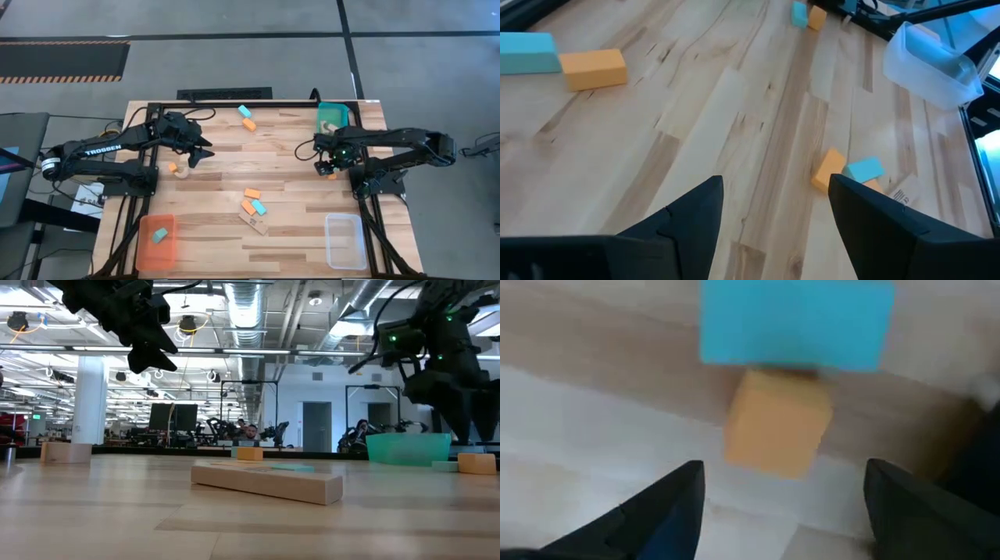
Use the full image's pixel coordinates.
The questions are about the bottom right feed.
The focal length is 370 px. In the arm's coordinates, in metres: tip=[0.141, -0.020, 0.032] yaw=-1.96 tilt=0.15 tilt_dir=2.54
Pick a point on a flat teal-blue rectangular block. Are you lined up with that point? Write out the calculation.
Flat teal-blue rectangular block: pixel (794, 317)
Spot straight below the gripper: (783, 440)
Offset right in the picture ~ 0.003 m
Offset up in the picture ~ 0.038 m
Picture right, in the arm's axes = (cos(yaw), sin(yaw)) = (cos(-1.96), sin(-1.96)) = (-0.379, -0.925)
Picture up, in the arm's axes = (-sin(yaw), cos(yaw)) = (0.925, -0.379)
Move = offset right * picture right + offset up * picture up = 0.003 * (-0.379, -0.925) + 0.038 * (0.925, -0.379) = (0.034, -0.017) m
New position = tip + move = (0.141, -0.020) + (0.034, -0.017) = (0.175, -0.037) m
Distance to move = sqrt(0.034**2 + (-0.017)**2) = 0.038 m
Lined up (within 0.02 m)? 0.038 >= 0.02, so no
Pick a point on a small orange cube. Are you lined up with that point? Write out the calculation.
Small orange cube: pixel (777, 420)
Spot straight below the gripper: (783, 440)
Offset right in the picture ~ -0.002 m
Offset up in the picture ~ 0.007 m
Picture right, in the arm's axes = (cos(yaw), sin(yaw)) = (cos(-1.96), sin(-1.96)) = (-0.379, -0.925)
Picture up, in the arm's axes = (-sin(yaw), cos(yaw)) = (0.925, -0.379)
Move = offset right * picture right + offset up * picture up = -0.002 * (-0.379, -0.925) + 0.007 * (0.925, -0.379) = (0.007, -0.001) m
New position = tip + move = (0.141, -0.020) + (0.007, -0.001) = (0.148, -0.021) m
Distance to move = sqrt(0.007**2 + (-0.001)**2) = 0.007 m
Lined up (within 0.02 m)? 0.007 < 0.02, so yes
